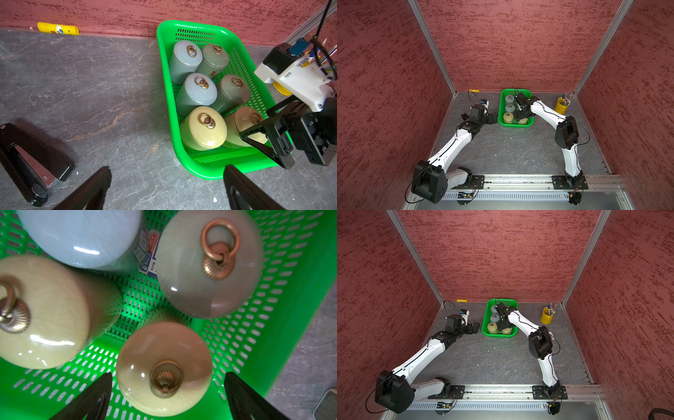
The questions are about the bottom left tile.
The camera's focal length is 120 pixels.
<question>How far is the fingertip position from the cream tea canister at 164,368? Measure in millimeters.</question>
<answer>19 millimeters</answer>
